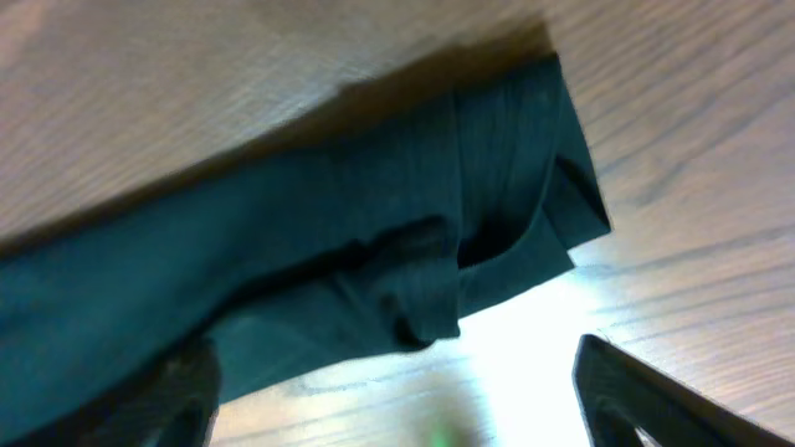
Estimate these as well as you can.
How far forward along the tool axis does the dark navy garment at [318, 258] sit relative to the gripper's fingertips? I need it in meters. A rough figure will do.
0.09 m.

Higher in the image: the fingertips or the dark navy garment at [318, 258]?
The dark navy garment at [318, 258].

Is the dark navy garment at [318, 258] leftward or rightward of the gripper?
Left.

